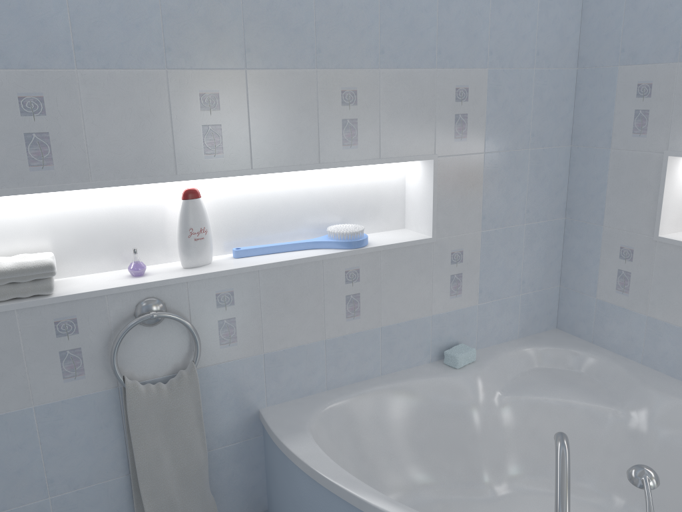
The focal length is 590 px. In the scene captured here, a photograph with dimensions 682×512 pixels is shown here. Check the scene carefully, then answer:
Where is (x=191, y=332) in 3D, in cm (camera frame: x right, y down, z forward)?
(-50, 26, 198)

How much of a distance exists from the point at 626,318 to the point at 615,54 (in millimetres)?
1104

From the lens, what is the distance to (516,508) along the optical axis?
90.0 inches

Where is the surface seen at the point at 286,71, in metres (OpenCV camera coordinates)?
(-0.18, -0.62, 1.98)

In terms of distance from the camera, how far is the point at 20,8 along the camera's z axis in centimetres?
159

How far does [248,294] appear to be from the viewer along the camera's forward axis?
2093 mm

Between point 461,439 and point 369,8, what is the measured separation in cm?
168

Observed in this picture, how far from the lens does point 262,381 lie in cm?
220

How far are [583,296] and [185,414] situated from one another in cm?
183

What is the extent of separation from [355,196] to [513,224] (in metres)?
0.73

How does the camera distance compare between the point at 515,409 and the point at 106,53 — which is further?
the point at 515,409

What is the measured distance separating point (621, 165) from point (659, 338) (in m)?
0.73

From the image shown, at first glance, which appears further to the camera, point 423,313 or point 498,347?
point 498,347

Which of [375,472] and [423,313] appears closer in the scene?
[375,472]

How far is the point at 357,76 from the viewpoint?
6.89ft

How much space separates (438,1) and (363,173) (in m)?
0.70

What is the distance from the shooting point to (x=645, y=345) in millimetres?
2477

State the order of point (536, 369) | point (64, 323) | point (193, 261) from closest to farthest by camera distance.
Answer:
point (64, 323) → point (193, 261) → point (536, 369)

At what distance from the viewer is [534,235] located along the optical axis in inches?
106

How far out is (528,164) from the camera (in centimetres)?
258

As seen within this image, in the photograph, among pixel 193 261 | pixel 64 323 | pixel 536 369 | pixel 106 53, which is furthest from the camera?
pixel 536 369

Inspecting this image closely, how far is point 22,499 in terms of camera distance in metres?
1.89

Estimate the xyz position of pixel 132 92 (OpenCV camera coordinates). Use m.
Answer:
(-0.62, -0.49, 1.77)
